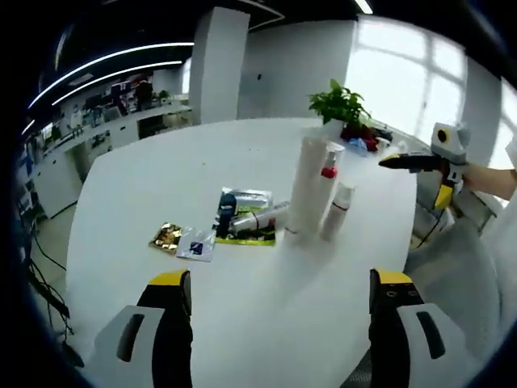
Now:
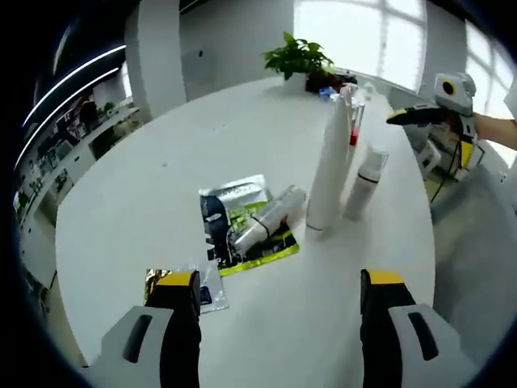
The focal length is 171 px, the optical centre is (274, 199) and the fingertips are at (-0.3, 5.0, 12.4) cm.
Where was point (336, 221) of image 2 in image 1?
[313, 237]
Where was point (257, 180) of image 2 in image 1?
[266, 194]
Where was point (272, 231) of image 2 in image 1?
[261, 226]
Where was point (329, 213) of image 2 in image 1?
[299, 220]
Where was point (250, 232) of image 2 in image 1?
[246, 221]
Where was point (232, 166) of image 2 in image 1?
[254, 179]
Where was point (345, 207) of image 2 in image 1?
[322, 228]
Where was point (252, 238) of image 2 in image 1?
[246, 225]
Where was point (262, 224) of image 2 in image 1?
[256, 219]
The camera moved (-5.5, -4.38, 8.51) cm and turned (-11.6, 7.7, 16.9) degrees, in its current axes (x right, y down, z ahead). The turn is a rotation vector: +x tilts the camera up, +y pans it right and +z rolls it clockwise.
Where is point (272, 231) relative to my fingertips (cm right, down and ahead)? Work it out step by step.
Match in image 1: (261, 226)
Lens distortion: small
Without the rotation = (261, 226) rotated by (11.6, -7.7, -16.9) degrees = (242, 198)
Shift in y = 198 − 231 = -33 px
Pixels from centre = 198 − 199 = -1 px
Depth = (focal length × move down − pixels from centre × move ahead) / shift = (171 × (-4.38) − (-1) × 8.51) / (-33) = (-748.98 − (-8.51)) / (-33) = -740.47 / (-33) = 22.4 cm
Right of the camera = (x − centre x) × depth / focal length = (272 − 274) × 22.4 / 171 = -0.3 cm
Down from the camera = (y − centre y) × depth / focal length = (231 − 199) × 22.4 / 171 = 4.2 cm
Offset = (right, down, depth) − fingertips = (-0.3, 4.2, 22.4) − (-0.3, 5.0, 12.4) = (0.0, -0.8, 10.0) cm
Would closing now pinch that exact spot? no
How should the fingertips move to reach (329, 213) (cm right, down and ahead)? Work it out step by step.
Match in image 1: (299, 220)
Lens distortion: small
Without the rotation = (299, 220) rotated by (11.6, -7.7, -16.9) degrees = (276, 181)
Shift in x = 276 − 329 = -53 px
Pixels from centre = 276 − 274 = 2 px
Depth = (focal length × move right − pixels from centre × move ahead) / shift = (171 × (-5.5) − 2 × 8.51) / (-53) = (-940.5 − 17.02) / (-53) = -957.52 / (-53) = 18.1 cm
Right of the camera ≈ 6.0 cm
Down from the camera ≈ 1.6 cm
Offset = (right, down, depth) − fingertips = (6.0, 1.6, 18.1) − (-0.3, 5.0, 12.4) = (6.3, -3.4, 5.7) cm
Would closing now pinch that exact spot? no
